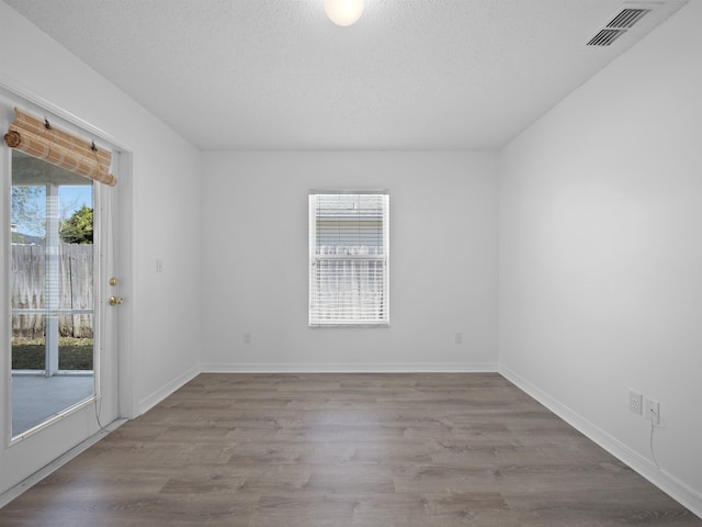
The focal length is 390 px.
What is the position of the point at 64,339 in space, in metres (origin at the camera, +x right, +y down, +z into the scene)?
(-1.91, 0.51, 2.57)

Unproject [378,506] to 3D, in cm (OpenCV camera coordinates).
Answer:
(14, 125, 200)

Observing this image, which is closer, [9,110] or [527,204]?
[9,110]

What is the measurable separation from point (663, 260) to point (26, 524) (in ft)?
11.7

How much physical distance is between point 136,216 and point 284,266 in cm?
173

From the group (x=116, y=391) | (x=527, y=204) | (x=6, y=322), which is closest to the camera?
(x=6, y=322)

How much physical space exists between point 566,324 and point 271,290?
304 cm

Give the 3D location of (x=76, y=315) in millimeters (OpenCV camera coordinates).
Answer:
(-1904, 361, 2686)

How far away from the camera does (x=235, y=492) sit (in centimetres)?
213

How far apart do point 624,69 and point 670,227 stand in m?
1.12

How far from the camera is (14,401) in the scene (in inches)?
85.8

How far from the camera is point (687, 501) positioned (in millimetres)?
2004

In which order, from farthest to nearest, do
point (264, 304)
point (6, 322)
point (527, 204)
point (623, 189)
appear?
point (264, 304), point (527, 204), point (623, 189), point (6, 322)

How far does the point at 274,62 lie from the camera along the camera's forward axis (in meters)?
2.61

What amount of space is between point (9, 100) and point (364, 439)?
298 centimetres

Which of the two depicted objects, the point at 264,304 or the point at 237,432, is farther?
the point at 264,304

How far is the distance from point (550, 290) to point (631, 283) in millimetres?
983

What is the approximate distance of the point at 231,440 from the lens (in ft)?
9.09

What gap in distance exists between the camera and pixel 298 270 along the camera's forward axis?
4.57 meters

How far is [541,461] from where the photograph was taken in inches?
96.7

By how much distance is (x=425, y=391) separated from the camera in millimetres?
3832

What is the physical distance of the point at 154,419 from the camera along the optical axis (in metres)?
3.13

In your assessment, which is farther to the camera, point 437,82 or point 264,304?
point 264,304
